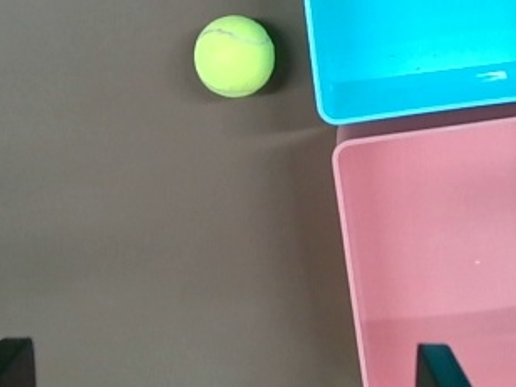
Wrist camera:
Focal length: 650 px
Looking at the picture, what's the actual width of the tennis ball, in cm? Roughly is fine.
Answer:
6 cm
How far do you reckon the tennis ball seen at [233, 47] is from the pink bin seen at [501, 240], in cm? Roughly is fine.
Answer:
31 cm
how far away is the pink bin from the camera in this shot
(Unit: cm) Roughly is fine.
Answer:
61 cm
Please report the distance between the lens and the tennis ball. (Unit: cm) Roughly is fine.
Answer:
51 cm
